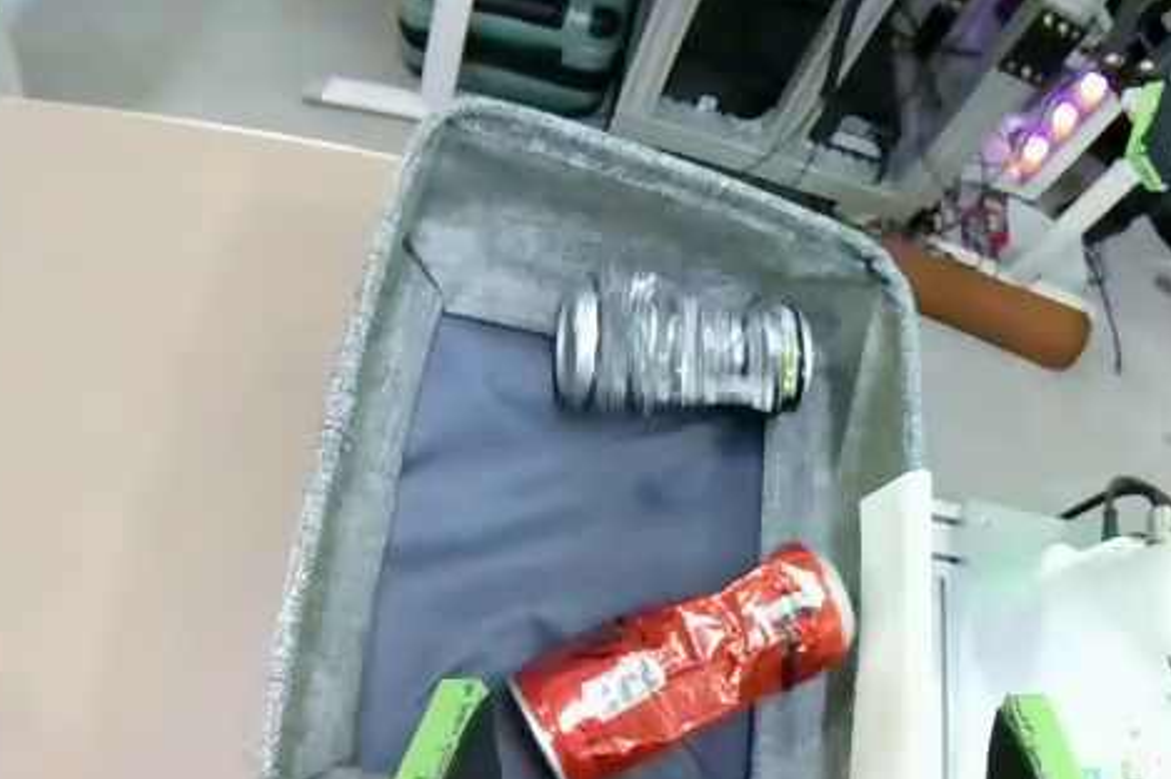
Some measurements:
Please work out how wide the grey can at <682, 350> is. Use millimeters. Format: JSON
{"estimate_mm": 55}
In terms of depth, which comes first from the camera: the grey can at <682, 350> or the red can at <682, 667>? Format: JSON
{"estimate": "red can"}
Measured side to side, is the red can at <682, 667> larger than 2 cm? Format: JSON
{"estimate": true}
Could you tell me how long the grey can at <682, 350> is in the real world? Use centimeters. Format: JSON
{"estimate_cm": 12.5}
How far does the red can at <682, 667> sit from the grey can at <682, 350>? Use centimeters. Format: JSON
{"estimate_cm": 15.8}
